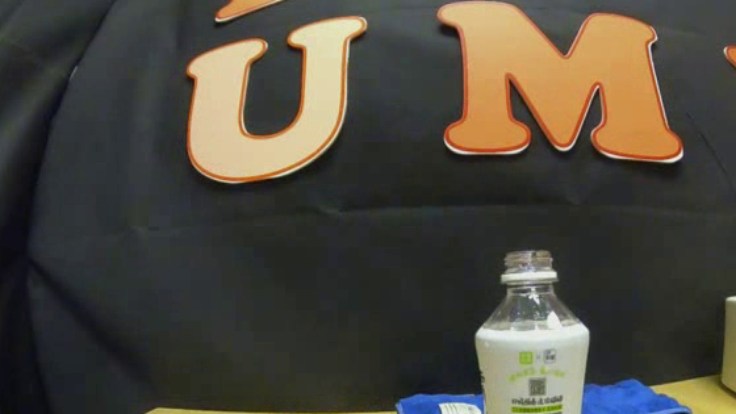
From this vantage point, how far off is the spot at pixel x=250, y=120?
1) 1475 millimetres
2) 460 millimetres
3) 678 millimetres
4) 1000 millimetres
3) 678 millimetres
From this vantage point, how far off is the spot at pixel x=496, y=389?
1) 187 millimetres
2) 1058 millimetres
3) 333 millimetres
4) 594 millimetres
1) 187 millimetres
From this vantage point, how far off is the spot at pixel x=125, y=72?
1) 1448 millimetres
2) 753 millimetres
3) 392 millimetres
2) 753 millimetres
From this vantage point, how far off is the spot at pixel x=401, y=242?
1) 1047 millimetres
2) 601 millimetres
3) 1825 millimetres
2) 601 millimetres
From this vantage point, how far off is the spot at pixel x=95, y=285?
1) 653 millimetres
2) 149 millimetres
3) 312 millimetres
1) 653 millimetres
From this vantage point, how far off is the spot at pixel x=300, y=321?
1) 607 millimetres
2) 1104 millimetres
1) 607 millimetres
